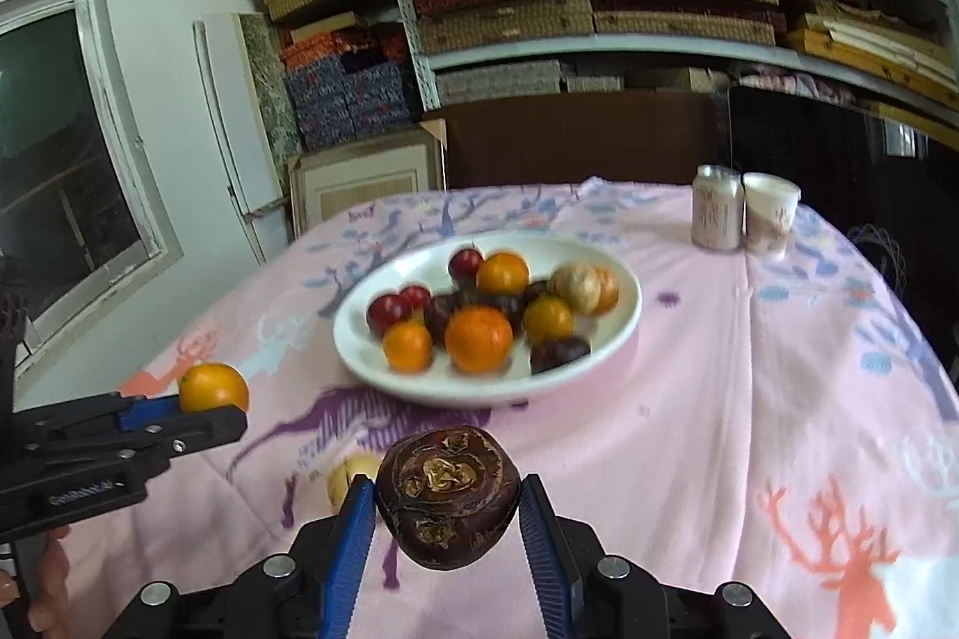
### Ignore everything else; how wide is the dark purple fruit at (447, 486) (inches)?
1.5 inches

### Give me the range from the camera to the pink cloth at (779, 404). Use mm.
225 millimeters

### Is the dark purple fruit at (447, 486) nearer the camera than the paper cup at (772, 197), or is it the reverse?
the dark purple fruit

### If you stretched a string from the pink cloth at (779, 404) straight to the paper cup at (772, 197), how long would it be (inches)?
10.4 inches

